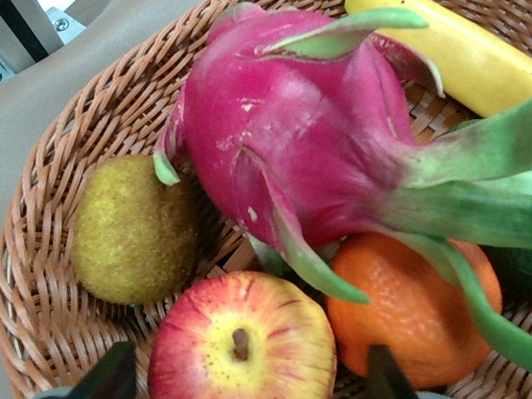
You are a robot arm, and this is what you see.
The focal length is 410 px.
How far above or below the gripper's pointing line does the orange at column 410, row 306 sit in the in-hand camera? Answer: 3.2 cm up.
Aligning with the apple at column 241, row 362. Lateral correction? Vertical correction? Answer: 0.2 cm to the left and 1.2 cm up.
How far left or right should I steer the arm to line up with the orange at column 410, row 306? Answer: 5.8 cm to the right.
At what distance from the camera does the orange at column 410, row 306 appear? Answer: 14.5 cm.
